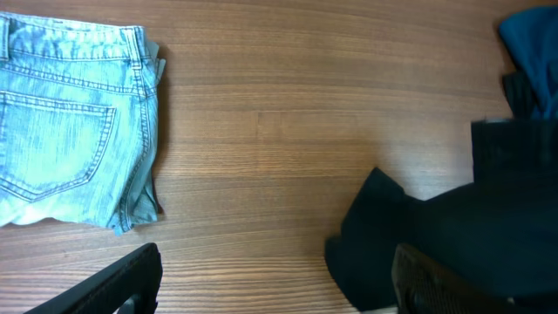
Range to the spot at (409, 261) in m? 0.085
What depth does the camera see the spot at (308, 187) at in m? 0.449
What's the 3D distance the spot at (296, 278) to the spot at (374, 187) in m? 0.191
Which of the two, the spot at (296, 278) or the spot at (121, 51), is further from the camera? spot at (296, 278)
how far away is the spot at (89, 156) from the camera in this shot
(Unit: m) 0.361
